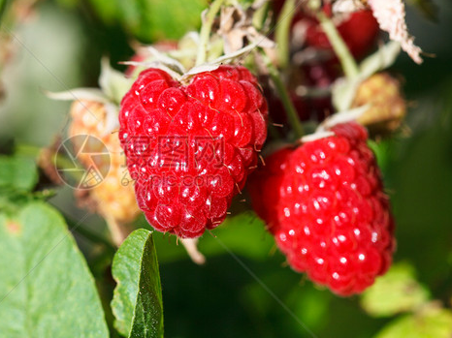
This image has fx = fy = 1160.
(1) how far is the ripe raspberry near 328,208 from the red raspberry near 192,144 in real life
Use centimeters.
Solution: 2.2
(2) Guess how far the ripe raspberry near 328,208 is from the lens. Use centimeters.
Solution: 15.2
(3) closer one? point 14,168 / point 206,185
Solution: point 206,185
